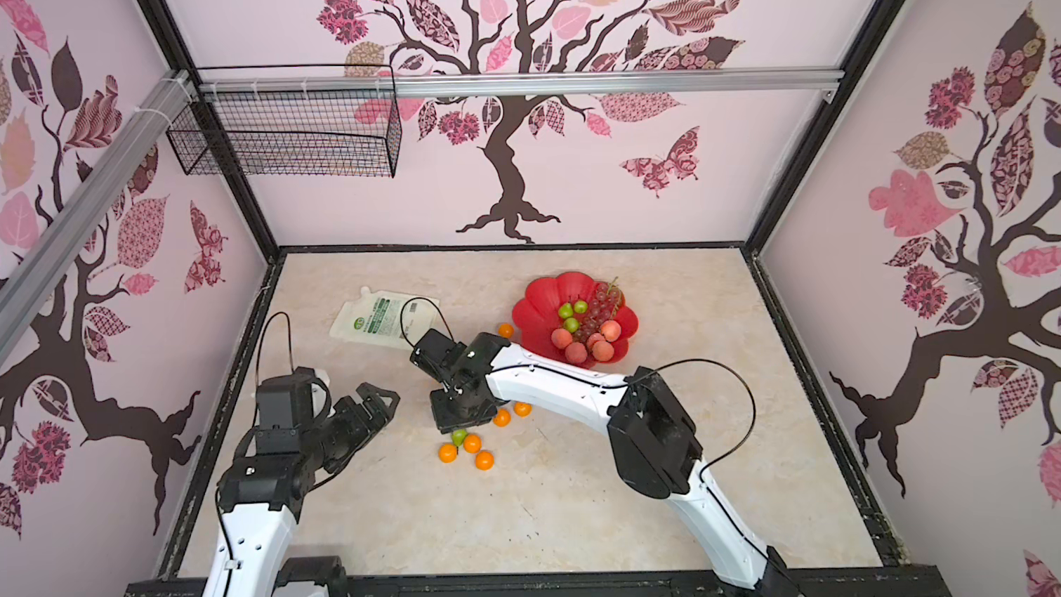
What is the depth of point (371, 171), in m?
0.89
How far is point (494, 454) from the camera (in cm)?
91.1
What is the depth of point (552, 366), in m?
0.63
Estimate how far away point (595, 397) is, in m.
0.58
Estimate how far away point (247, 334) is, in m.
1.14
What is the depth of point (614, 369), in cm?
99.8
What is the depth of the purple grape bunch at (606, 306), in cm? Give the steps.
Edge pixels: (598, 333), (614, 278)
Actual size ≈ 12.5 cm
Size in pixels = √((614 − 598)² + (333 − 278)²) = 57 px
Focal length ≈ 510 px
Depth = focal length × actual size ÷ size in pixels = 510 × 12.5 ÷ 57 = 111.8 cm
